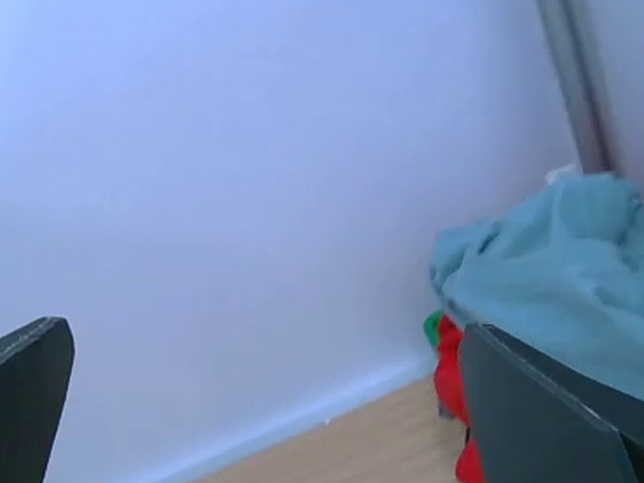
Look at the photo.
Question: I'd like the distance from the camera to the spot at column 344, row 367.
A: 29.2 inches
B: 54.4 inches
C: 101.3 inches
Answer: A

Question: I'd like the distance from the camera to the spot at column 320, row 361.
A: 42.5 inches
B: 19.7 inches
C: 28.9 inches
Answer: C

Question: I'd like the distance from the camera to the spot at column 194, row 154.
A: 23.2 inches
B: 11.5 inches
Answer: A

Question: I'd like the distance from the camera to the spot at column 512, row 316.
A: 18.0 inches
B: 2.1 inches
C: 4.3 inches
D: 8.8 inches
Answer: A

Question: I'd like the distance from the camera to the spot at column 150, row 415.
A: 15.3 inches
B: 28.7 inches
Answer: B

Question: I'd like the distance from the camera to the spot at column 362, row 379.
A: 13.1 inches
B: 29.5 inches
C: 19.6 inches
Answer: B

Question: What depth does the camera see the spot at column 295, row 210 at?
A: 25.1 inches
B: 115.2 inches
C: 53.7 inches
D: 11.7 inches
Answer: A

